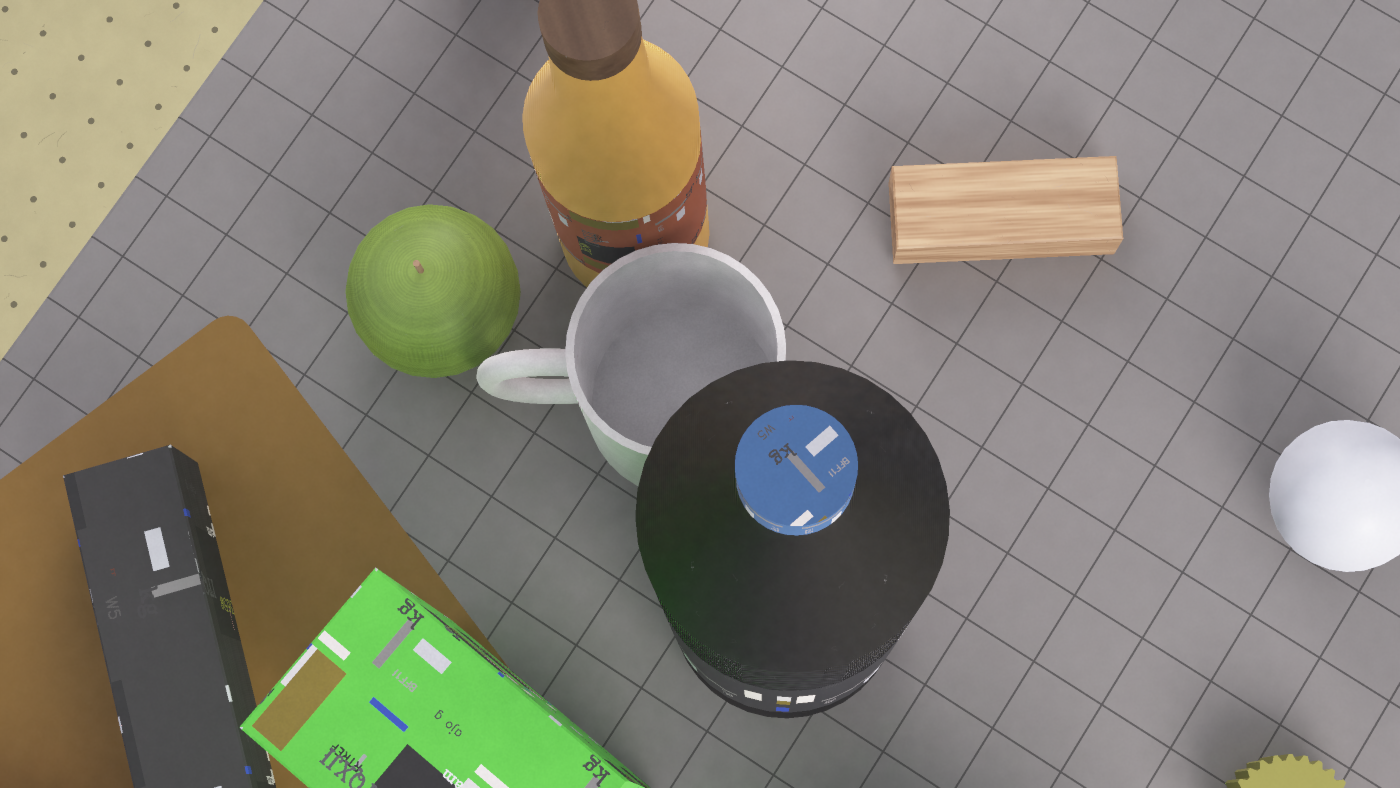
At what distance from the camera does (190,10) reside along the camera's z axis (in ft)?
6.047

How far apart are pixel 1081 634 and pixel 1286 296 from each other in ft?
0.521

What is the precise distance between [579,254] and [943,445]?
0.162 meters

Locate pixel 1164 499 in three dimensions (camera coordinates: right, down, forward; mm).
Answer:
(181, 41, 821)

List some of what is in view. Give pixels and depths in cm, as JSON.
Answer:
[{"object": "mug", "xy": [646, 346], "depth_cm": 83.6}, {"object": "ball", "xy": [1340, 495], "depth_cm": 76.5}]

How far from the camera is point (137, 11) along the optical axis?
1844 mm

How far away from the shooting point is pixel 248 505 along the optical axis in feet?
2.727

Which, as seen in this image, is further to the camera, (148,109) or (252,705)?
(148,109)

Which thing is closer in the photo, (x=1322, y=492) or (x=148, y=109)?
(x=1322, y=492)

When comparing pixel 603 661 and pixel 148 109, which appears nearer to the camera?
pixel 603 661

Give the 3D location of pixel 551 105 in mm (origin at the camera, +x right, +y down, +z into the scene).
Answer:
(-48, -93, 682)

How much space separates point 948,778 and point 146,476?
12.75 inches

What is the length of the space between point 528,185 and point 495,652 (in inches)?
7.44

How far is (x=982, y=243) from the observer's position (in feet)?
2.691

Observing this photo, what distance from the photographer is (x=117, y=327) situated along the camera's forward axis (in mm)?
848

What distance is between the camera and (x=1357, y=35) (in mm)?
858

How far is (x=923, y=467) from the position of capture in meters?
0.579

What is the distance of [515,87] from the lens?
86.4cm
